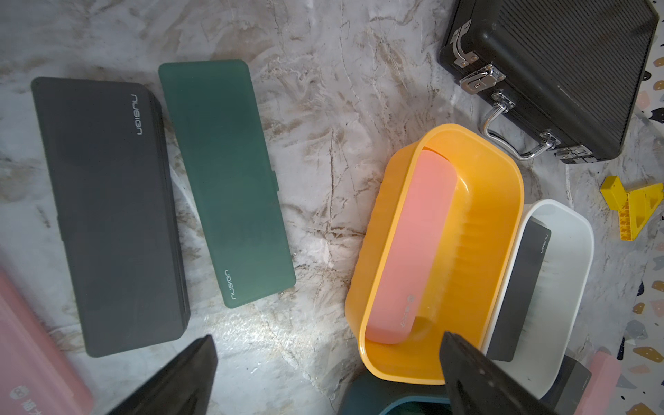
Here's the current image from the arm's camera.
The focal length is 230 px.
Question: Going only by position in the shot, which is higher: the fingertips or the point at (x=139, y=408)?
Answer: the fingertips

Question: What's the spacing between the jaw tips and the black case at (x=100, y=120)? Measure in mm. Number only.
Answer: 214

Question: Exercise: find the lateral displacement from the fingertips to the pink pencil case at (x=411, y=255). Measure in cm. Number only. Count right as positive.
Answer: 10

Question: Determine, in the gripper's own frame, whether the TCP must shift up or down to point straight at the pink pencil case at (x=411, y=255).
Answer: down

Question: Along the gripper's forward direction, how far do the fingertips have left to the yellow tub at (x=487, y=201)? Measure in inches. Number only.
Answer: 8

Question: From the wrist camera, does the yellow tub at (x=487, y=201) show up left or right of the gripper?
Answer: right

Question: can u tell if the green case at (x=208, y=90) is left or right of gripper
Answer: left

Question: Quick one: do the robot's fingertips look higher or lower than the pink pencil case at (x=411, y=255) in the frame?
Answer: lower

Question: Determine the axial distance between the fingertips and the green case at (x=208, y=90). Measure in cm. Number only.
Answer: 15

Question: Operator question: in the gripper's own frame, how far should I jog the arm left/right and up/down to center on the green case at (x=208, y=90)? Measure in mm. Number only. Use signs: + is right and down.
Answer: [-97, -88]

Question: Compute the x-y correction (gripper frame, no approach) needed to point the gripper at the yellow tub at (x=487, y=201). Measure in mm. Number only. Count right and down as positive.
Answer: [203, 29]

